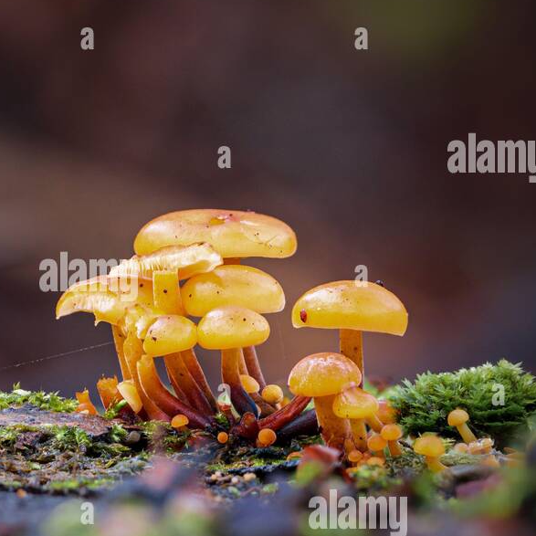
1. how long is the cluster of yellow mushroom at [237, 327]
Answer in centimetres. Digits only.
9.5
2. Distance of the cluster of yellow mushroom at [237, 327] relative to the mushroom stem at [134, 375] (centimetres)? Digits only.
4.3
